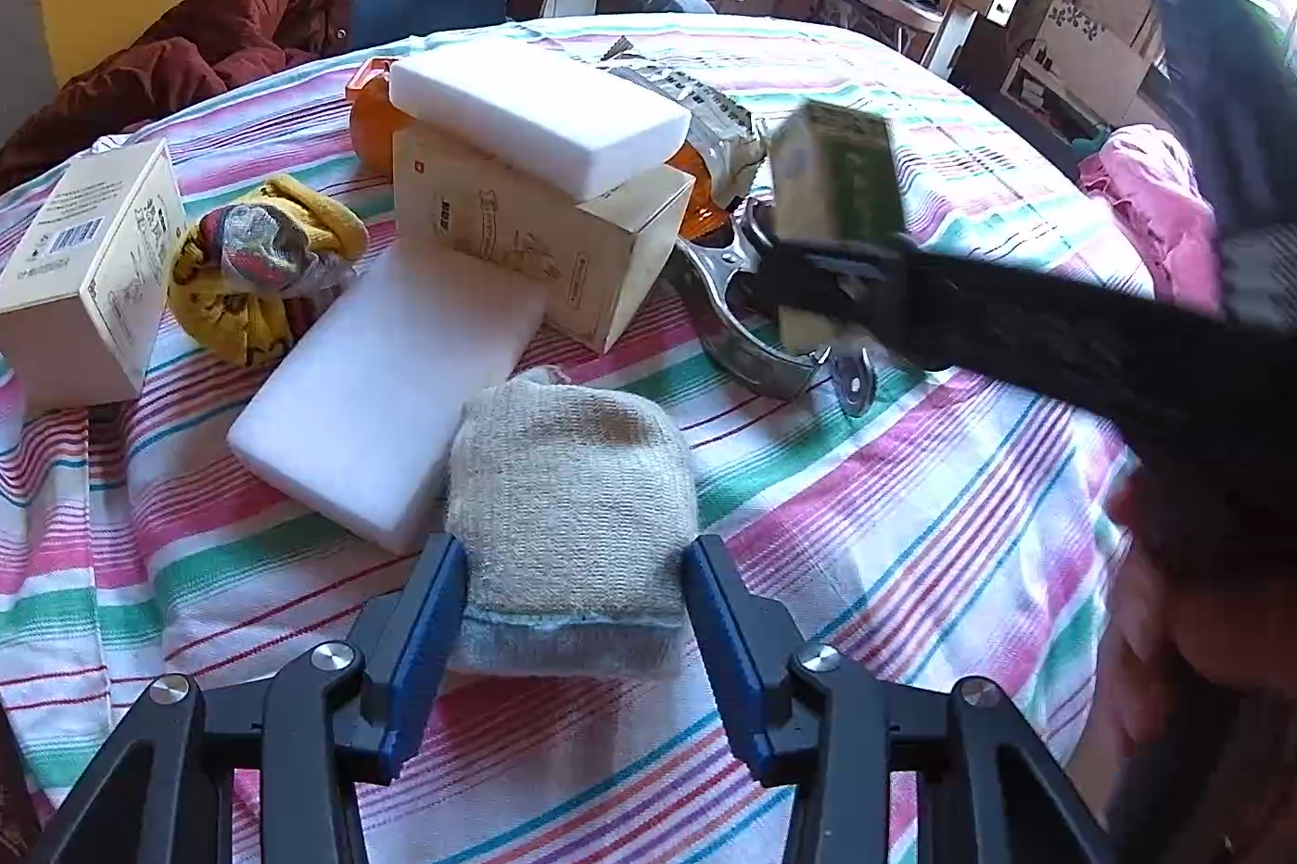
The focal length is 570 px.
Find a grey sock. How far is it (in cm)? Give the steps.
Pixel: (569, 491)
Edge pixels: (446, 519), (698, 525)
Size in pixels = sqrt((698 - 446)**2 + (525 - 519)**2) = 252 px
Physical size ~ 5.7 cm
Depth = focal length * physical size / size in pixels = 570 * 5.7 / 252 = 12.9 cm
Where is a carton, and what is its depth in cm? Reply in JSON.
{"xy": [838, 185], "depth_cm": 14.1}
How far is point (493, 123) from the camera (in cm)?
16.0
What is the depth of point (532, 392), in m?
0.137
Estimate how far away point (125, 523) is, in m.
0.133
